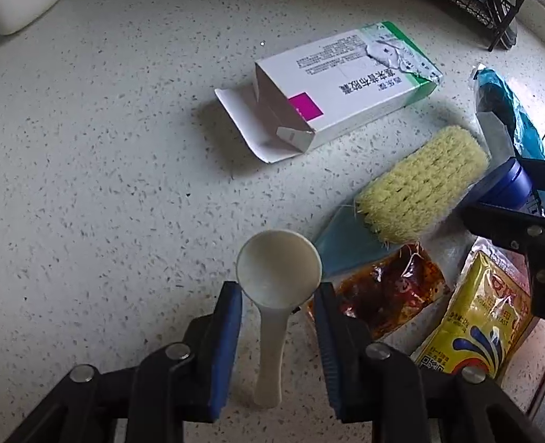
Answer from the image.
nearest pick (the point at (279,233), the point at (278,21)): The point at (279,233)
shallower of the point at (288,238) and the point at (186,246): The point at (288,238)
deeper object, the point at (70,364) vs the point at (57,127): The point at (57,127)
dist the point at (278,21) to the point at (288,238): 16.6 centimetres
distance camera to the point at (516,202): 12.3 centimetres
